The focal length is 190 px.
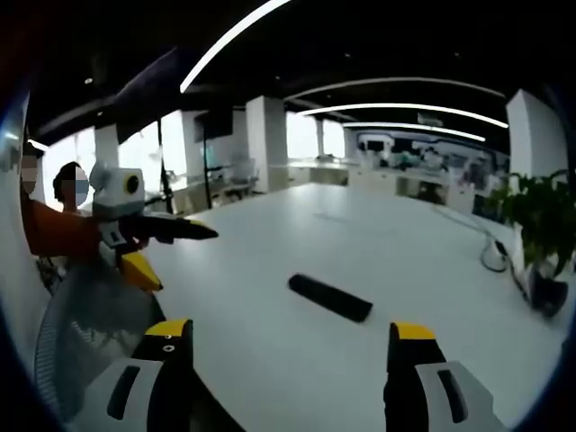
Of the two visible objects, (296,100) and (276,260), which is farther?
(296,100)

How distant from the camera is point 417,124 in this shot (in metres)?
3.622

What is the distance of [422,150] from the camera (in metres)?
3.706

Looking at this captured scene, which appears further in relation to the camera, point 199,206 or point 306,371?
point 199,206

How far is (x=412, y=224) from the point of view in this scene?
1.875ft

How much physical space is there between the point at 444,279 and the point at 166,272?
62.1 centimetres

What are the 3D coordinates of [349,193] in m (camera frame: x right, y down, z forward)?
(0.336, -0.202, 1.017)

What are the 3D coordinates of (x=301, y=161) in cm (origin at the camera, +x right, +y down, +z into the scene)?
(26.4, -143.4, 385.9)

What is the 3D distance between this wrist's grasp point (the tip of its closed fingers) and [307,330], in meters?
0.142

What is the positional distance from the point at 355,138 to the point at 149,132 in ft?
15.719

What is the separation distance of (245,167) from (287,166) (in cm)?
81.6

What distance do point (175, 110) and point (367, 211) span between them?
97.1cm

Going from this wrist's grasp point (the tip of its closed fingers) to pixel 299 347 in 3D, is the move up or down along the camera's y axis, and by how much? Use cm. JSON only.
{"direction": "down", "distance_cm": 9.9}

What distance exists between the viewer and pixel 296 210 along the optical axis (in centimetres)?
75.1

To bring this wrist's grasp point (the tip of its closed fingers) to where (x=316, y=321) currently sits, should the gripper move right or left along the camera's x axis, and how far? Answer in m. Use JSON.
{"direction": "right", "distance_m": 0.028}

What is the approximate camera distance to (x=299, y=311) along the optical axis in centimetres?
27.5

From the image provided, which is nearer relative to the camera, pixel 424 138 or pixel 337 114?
pixel 424 138

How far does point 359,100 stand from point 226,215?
4.675 m

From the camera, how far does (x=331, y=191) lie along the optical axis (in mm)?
1073

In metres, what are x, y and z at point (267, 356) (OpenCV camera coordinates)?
(-0.027, 0.160, 0.200)

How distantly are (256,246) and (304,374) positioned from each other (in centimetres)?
34.7

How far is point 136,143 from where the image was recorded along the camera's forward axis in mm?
1997

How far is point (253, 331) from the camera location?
0.239 meters

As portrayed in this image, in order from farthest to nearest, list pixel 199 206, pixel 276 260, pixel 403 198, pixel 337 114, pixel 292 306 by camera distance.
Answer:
1. pixel 337 114
2. pixel 199 206
3. pixel 403 198
4. pixel 276 260
5. pixel 292 306

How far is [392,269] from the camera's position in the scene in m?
0.355

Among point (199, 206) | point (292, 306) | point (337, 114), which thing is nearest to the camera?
point (292, 306)

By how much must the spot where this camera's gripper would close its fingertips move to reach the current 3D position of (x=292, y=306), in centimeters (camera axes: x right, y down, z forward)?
(-0.6, 6.8, 15.9)
